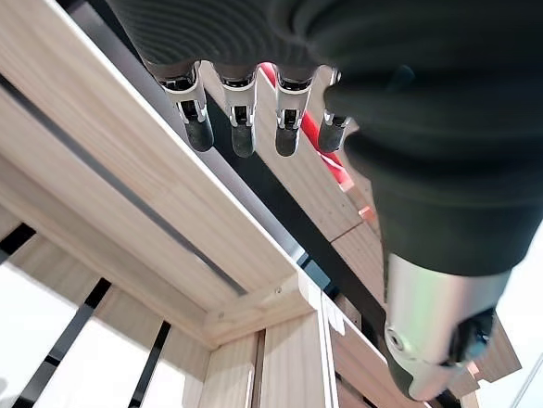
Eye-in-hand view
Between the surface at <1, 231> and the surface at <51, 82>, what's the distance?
The surface at <1, 231> and the surface at <51, 82> sit about 5.7 inches from each other.
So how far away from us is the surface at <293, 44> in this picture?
Along the camera's viewing axis, the surface at <293, 44> is 2.8 inches out.
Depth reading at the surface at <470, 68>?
The z-distance from the camera to the surface at <470, 68> is 1.9 inches.
